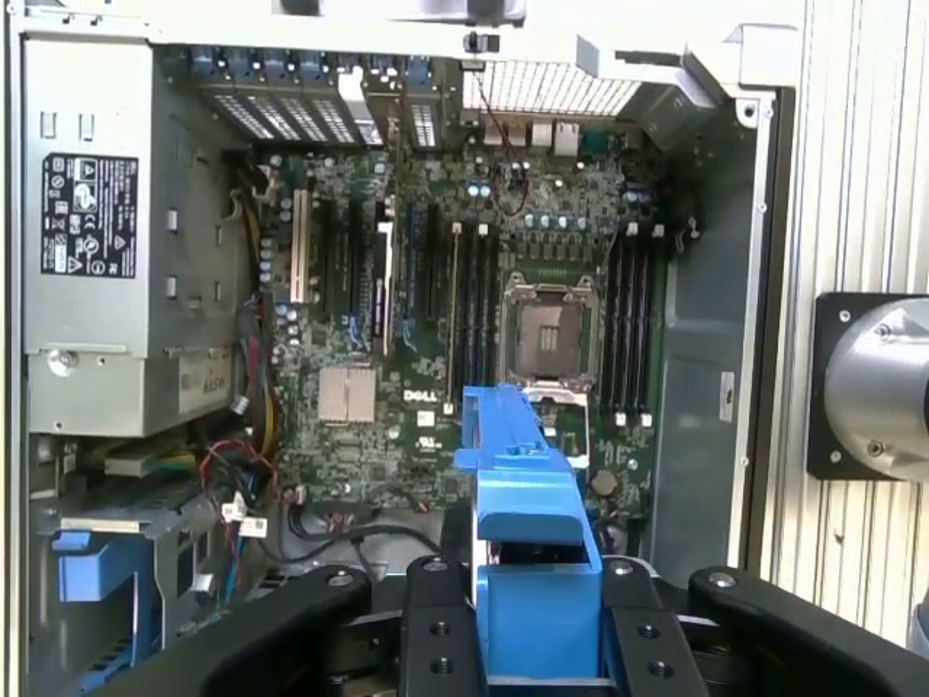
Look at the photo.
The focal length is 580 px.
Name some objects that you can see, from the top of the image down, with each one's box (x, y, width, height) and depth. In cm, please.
green motherboard: [260, 132, 405, 383], 44.5 cm
black RAM module: [466, 224, 23, 161], 45.7 cm
black RAM module: [449, 225, 24, 179], 45.5 cm
black RAM module: [479, 228, 20, 158], 45.9 cm
black RAM module: [599, 232, 22, 182], 46.2 cm
black RAM module: [617, 238, 23, 173], 46.4 cm
black RAM module: [633, 247, 29, 168], 45.9 cm
CPU socket: [498, 272, 101, 120], 46.1 cm
silver metal cylinder: [824, 299, 105, 182], 44.6 cm

